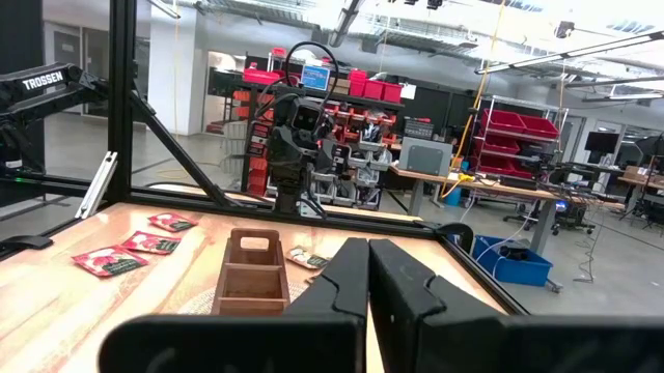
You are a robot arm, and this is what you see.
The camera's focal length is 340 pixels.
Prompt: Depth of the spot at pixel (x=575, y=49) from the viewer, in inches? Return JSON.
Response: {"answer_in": 163.8}

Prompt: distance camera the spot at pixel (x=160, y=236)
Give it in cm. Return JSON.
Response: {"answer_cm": 58.4}

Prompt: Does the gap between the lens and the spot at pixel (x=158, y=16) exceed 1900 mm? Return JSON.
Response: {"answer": true}

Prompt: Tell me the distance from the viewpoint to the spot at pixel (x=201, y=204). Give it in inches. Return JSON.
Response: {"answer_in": 28.9}

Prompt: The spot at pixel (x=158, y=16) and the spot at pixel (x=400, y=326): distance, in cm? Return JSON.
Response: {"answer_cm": 567.7}

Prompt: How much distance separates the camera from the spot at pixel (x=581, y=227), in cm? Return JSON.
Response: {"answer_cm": 440.1}

